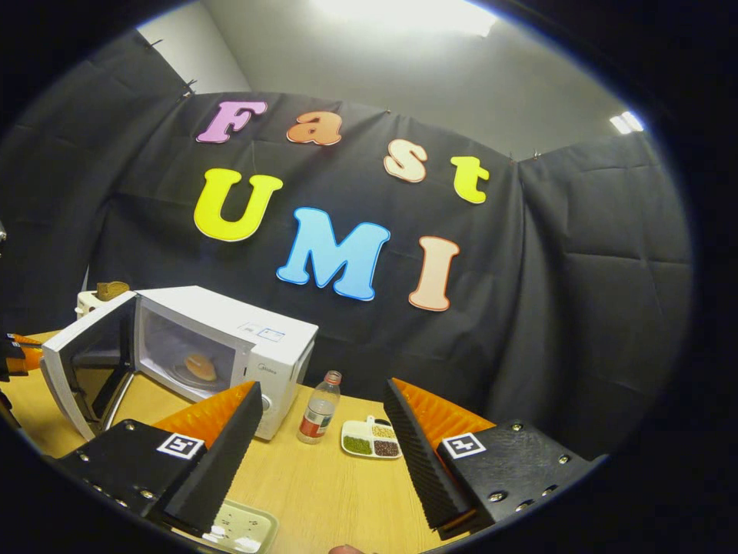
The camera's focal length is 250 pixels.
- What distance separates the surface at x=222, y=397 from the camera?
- Estimated at 101 mm.
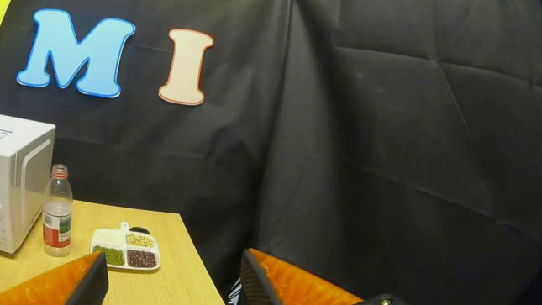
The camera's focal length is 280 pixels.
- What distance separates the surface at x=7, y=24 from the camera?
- Estimated at 436 mm.
